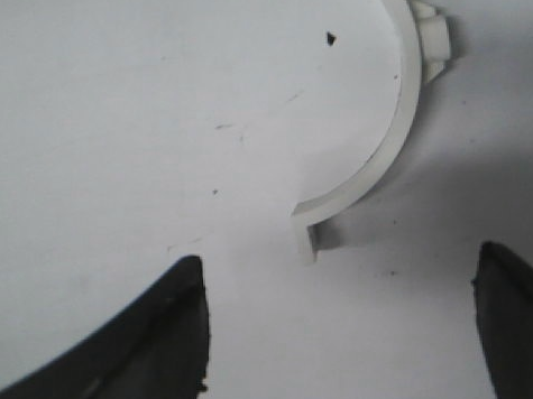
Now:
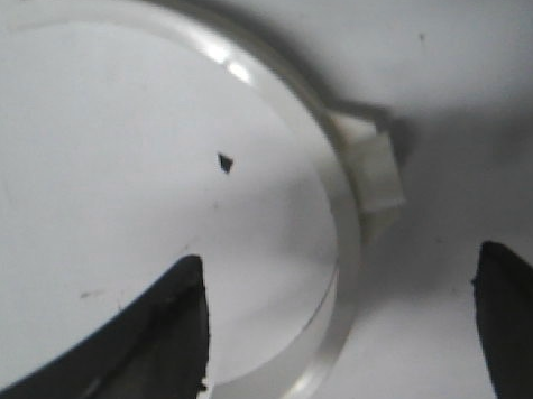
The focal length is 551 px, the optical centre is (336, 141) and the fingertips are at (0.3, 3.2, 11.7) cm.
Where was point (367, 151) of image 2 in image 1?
[431, 22]
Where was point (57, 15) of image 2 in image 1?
out of view
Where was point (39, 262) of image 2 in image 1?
[193, 101]
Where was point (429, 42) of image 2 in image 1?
out of view
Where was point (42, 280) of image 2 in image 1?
[192, 114]
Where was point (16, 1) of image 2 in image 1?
out of view
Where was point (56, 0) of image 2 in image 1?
out of view
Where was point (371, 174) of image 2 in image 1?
[432, 34]
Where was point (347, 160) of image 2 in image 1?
[419, 25]
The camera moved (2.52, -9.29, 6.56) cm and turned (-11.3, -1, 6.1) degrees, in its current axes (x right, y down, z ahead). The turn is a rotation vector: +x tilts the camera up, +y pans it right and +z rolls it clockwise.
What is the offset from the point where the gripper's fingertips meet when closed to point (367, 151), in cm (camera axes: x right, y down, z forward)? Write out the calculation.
Match in image 1: (431, 22)
Lens distortion: small
With the camera's turn undone = (431, 22) rotated by (11.3, 1, -6.1) degrees = (428, -110)
Parallax in y = -110 - 151 = -261 px
Pixels from centre = -110 - 141 = -251 px
Depth = (focal length * move down - pixels from centre * move ahead) / parallax = (551 * (-9.29) - (-251) * 6.56) / (-261) = (-5118.79 - (-1646.56)) / (-261) = -3472.23 / (-261) = 13.3 cm
Right of the camera = (x - centre x) * depth / focal length = (367 - 336) * 13.3 / 551 = 0.7 cm
Down from the camera = (y - centre y) * depth / focal length = (151 - 141) * 13.3 / 551 = 0.2 cm
From the fingertips = (right, down, depth) - fingertips = (0.7, 0.2, 13.3) - (0.3, 3.2, 11.7) = (0.4, -3.0, 1.6) cm
Would closing now pinch that exact spot? no
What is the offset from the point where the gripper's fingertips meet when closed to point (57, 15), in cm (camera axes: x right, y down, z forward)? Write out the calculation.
Match in image 1: out of view, so can't triangulate
Estimated depth ≈ 12.4 cm
Right of the camera = (x - centre x) * depth / focal length = (57 - 336) * 12.4 / 551 = -6.3 cm
Down from the camera = (y - centre y) * depth / focal length = (15 - 141) * 12.4 / 551 = -2.8 cm
From the fingertips = (right, down, depth) - fingertips = (-6.3, -2.8, 12.4) - (0.3, 3.2, 11.7) = (-6.6, -6.0, 0.7) cm
Would closing now pinch that exact spot? no
